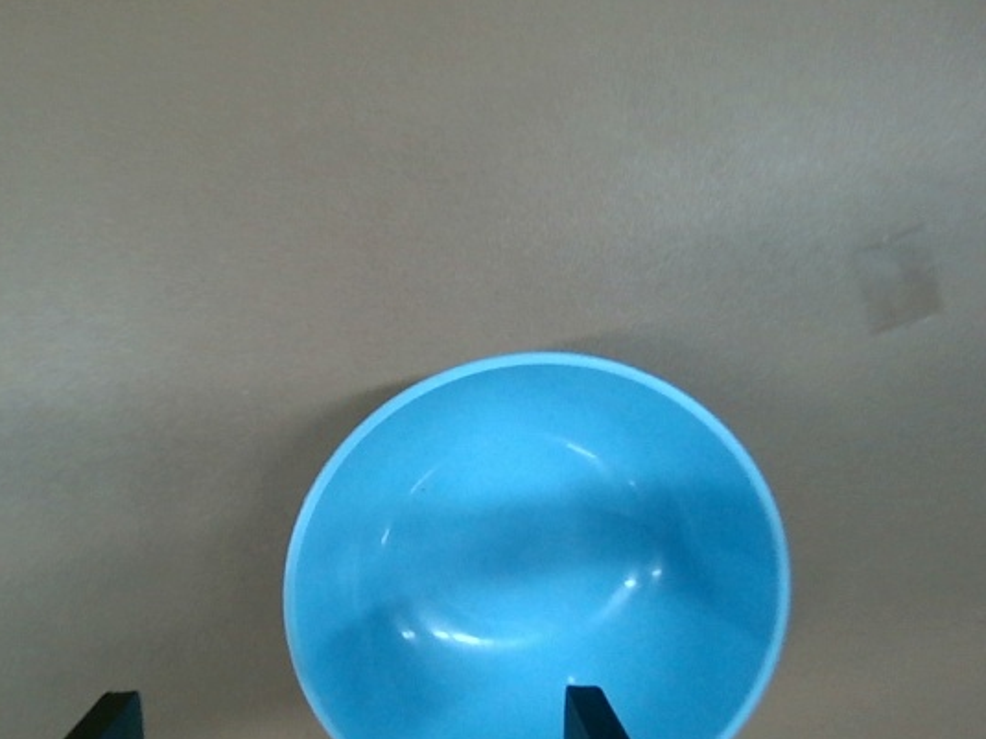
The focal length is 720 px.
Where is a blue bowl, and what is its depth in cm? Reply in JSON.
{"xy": [540, 522], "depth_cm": 24.3}
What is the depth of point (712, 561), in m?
0.221
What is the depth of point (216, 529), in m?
0.246
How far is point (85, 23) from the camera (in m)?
0.219
